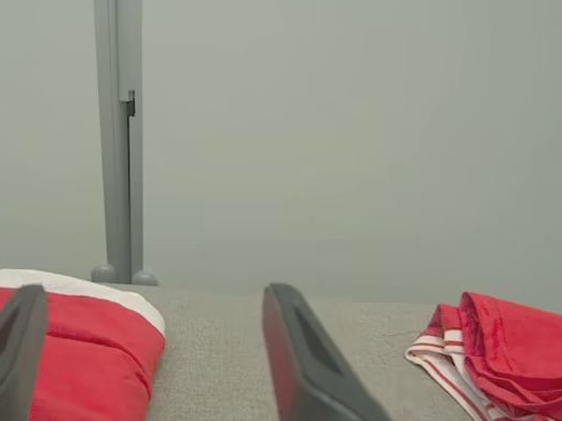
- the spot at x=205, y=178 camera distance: 0.738 meters
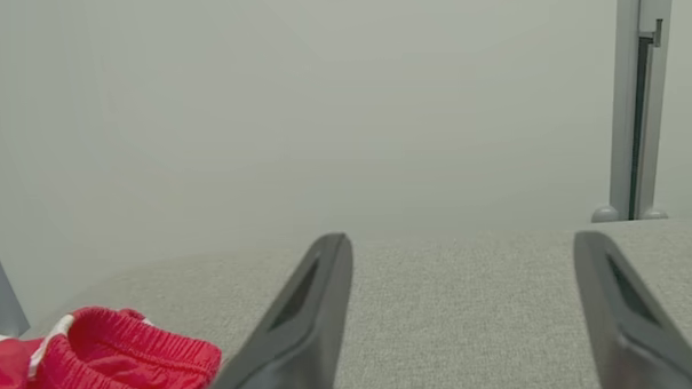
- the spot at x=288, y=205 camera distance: 0.880 meters
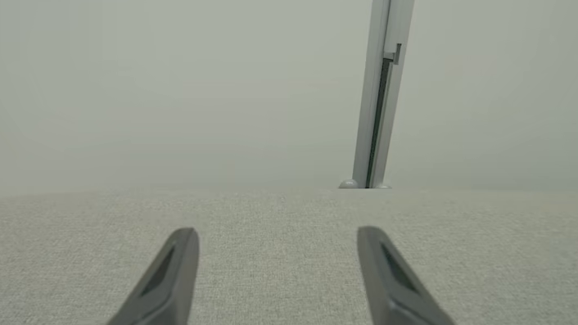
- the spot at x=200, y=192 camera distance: 0.469 meters
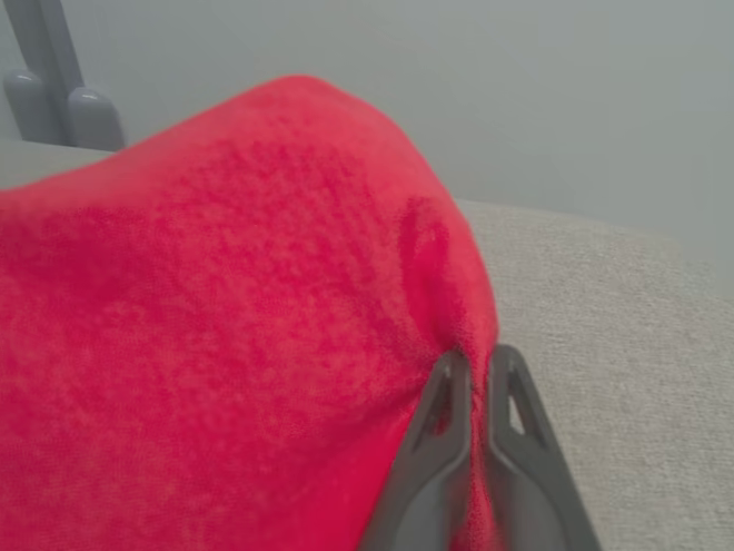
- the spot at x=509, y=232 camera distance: 0.259 meters
